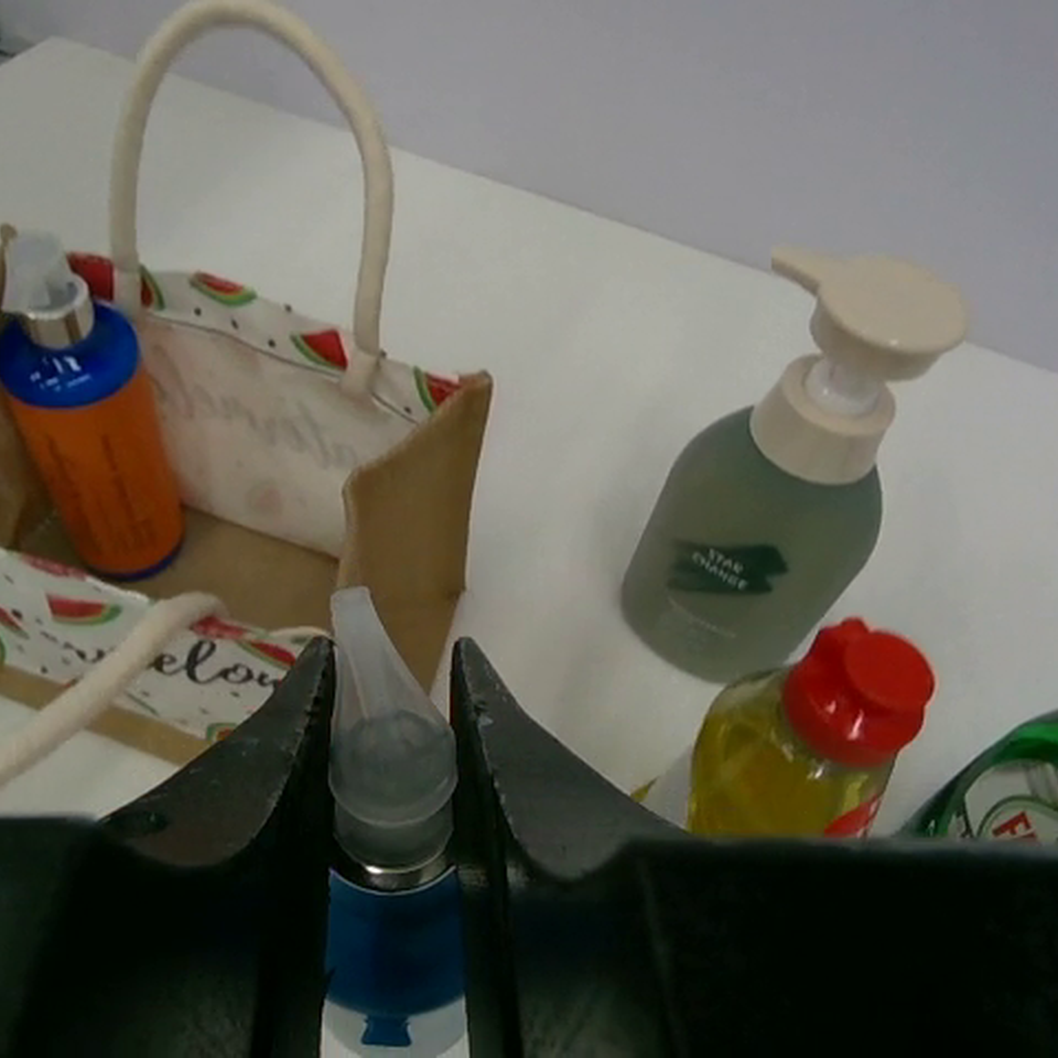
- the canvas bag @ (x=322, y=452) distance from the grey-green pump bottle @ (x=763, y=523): 189 millimetres
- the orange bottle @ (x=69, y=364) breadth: 54 millimetres
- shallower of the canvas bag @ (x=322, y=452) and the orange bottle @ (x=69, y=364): the orange bottle
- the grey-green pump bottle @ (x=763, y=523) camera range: 333 millimetres
